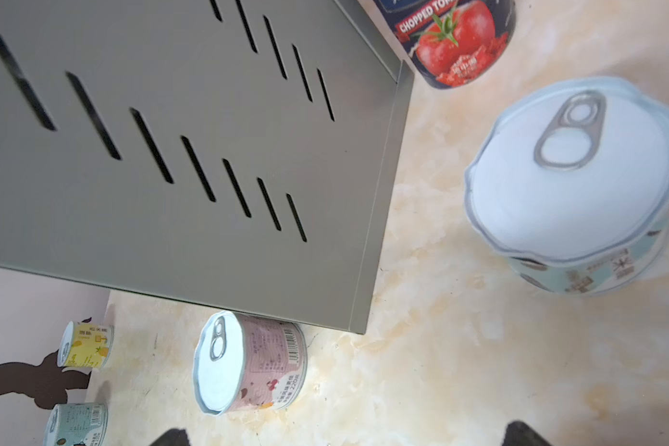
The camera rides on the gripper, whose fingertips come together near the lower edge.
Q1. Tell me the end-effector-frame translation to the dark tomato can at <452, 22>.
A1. Right: 0.070 meters, up: 0.119 meters and forward: 0.177 meters

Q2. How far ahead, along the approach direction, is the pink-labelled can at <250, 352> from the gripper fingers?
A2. 0.121 meters

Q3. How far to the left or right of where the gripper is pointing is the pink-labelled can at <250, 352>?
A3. Left: 0.067 meters

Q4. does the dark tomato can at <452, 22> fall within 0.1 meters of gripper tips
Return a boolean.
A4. False

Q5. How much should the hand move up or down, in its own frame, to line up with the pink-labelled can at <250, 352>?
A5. Down: 0.078 meters

